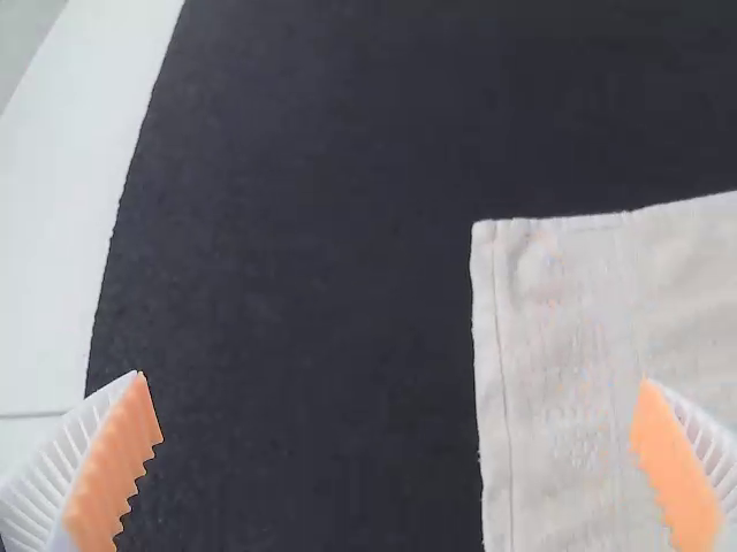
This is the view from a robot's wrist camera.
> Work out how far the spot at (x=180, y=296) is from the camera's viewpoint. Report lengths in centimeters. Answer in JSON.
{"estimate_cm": 37.4}
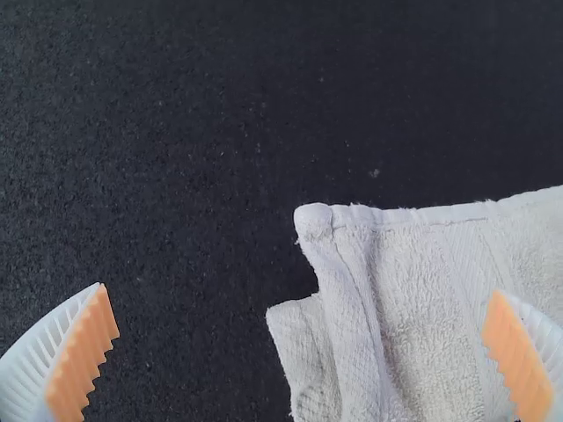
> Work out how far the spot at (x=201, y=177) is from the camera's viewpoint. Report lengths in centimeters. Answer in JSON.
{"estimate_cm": 19.6}
